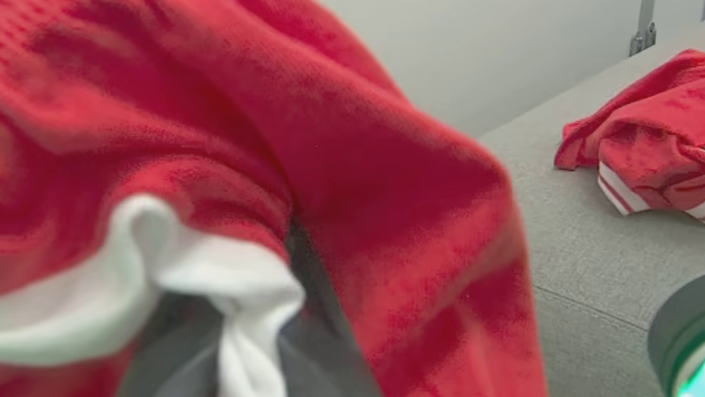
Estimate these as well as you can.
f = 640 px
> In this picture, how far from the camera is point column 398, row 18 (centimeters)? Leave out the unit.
93.4
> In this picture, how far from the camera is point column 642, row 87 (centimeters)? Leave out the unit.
52.2
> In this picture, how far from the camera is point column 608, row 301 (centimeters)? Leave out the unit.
44.6
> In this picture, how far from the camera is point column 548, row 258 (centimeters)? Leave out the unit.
48.3
